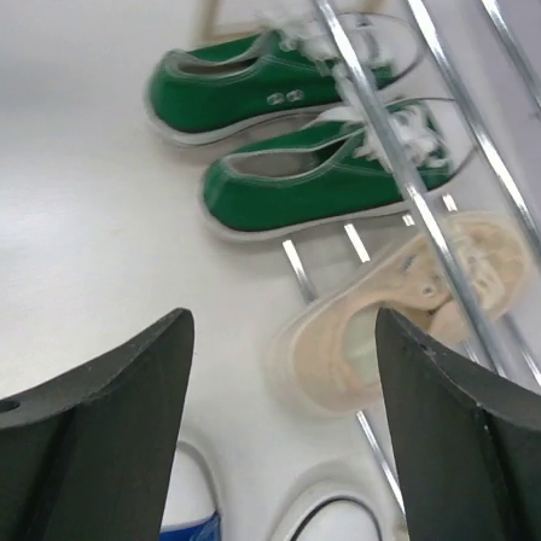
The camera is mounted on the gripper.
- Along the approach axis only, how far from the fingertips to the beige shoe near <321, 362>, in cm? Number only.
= 5.4
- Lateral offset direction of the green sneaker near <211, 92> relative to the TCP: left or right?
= left
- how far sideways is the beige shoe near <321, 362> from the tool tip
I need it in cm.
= right: 1.9
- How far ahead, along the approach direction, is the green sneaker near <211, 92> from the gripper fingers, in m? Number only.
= 0.208
